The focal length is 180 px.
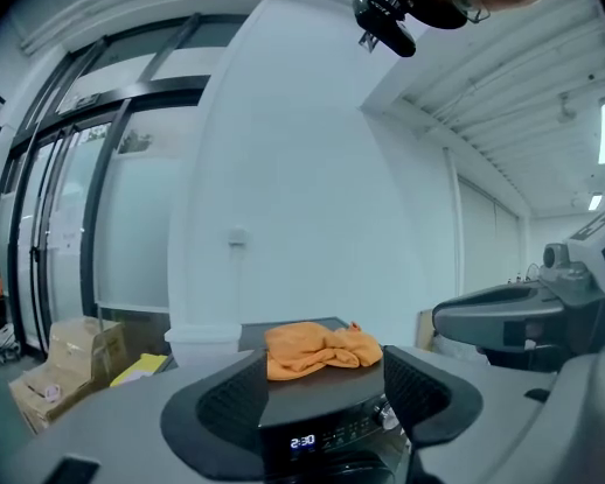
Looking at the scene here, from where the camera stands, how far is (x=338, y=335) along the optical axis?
399 millimetres

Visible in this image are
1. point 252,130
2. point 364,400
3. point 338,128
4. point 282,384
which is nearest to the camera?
point 364,400

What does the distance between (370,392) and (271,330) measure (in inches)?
11.61

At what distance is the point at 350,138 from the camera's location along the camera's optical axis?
119.3 centimetres

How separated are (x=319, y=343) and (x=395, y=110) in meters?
1.863

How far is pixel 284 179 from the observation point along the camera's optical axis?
1.052 metres

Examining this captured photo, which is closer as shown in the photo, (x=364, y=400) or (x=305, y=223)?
(x=364, y=400)

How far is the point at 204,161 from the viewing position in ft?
3.167

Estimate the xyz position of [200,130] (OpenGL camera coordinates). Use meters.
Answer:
(-0.648, 0.706, -0.967)

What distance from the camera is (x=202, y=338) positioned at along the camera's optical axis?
320 mm

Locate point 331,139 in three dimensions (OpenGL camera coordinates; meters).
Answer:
(0.184, 0.725, -1.152)

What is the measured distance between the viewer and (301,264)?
3.353ft

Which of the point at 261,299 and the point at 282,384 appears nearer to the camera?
the point at 282,384

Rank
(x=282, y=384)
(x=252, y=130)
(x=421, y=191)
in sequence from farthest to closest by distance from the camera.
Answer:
(x=421, y=191) → (x=252, y=130) → (x=282, y=384)

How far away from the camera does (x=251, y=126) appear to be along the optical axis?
1044 mm

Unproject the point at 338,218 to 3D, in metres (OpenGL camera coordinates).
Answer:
(0.223, 0.151, -1.103)

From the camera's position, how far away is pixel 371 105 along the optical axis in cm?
121.2

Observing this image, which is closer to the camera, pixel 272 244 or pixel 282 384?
pixel 282 384

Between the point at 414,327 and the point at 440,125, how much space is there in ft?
6.794

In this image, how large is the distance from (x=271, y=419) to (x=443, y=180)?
2148mm

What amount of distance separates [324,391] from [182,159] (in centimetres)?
126.7

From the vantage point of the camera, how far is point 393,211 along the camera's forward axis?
3.993 ft

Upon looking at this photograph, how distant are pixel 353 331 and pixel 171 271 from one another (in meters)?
0.945
